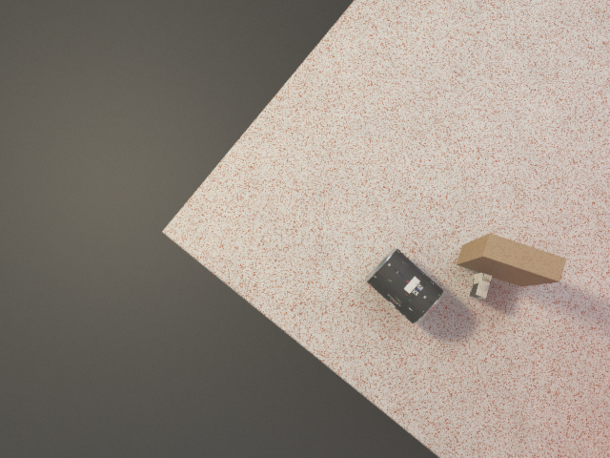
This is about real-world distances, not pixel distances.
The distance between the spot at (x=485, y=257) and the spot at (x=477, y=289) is 13.1 centimetres.
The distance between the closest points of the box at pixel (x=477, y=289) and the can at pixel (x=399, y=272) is 4.9 centimetres.
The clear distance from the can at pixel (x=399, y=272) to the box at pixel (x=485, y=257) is 5.3 centimetres.
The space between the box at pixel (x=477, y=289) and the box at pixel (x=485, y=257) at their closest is 0.5 centimetres.
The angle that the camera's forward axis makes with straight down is 7°.
